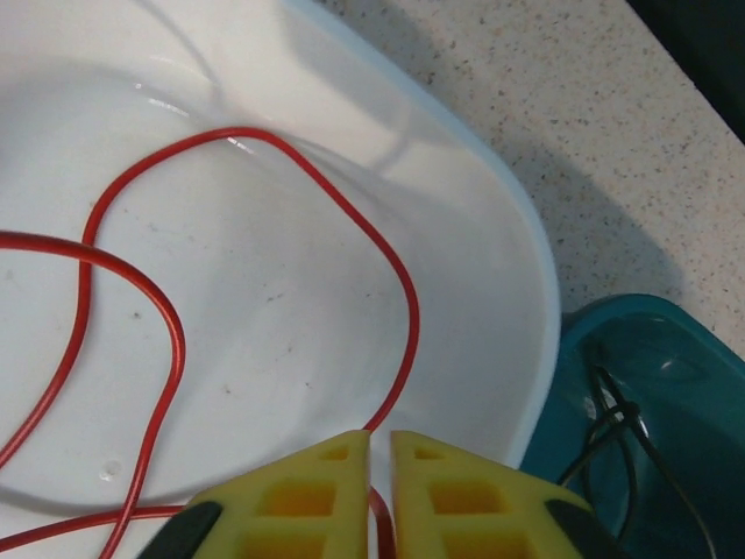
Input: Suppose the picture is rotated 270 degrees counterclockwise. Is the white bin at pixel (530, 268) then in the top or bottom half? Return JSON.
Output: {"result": "bottom"}
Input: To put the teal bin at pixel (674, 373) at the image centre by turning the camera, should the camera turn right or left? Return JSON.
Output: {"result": "right"}
